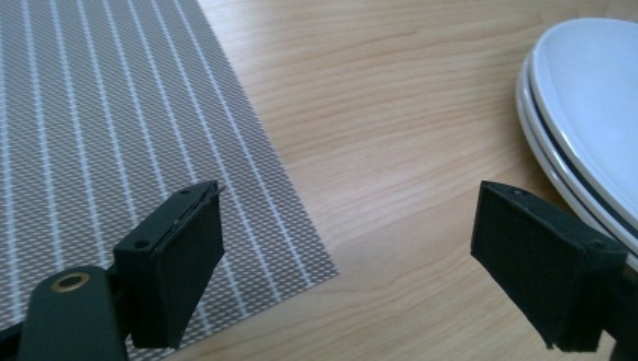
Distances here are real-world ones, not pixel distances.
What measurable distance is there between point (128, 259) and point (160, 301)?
0.035ft

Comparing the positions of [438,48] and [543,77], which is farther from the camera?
[438,48]

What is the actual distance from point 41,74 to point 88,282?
0.14 m

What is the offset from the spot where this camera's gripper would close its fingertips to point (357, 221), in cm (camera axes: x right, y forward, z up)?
(0.7, 2.7, -1.0)

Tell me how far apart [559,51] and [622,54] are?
0.06m

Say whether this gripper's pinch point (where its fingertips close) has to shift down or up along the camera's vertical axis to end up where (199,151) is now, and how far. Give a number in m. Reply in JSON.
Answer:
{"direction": "up", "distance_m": 0.021}

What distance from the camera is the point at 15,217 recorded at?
117mm

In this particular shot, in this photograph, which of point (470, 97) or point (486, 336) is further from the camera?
point (470, 97)

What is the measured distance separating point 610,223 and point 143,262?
16.9 centimetres

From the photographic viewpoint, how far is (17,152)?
0.426ft

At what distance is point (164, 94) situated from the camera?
159 millimetres

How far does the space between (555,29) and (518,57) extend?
3.6 centimetres

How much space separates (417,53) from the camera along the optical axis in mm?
214

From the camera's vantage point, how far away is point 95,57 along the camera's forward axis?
16.3 centimetres

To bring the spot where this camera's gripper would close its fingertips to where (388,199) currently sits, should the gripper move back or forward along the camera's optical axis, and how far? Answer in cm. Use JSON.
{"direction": "forward", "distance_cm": 3.6}

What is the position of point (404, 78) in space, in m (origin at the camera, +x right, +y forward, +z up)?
(0.051, 0.198, 0.062)

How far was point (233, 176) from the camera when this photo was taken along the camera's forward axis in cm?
14.1

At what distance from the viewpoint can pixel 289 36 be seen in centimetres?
20.1

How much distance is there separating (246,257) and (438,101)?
142mm

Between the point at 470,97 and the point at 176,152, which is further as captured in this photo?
the point at 470,97

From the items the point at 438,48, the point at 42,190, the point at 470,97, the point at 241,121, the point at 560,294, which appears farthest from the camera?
the point at 438,48

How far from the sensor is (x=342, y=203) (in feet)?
0.47

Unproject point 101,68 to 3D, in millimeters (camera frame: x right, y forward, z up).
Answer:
(-108, 161, 56)

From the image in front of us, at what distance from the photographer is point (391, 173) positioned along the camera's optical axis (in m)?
0.16

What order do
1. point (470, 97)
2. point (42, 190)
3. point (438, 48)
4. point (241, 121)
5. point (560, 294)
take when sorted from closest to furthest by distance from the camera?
point (560, 294)
point (42, 190)
point (241, 121)
point (470, 97)
point (438, 48)

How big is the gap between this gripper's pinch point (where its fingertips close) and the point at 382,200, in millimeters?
40

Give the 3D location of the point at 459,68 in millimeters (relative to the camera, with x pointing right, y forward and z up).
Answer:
(92, 214, 74)
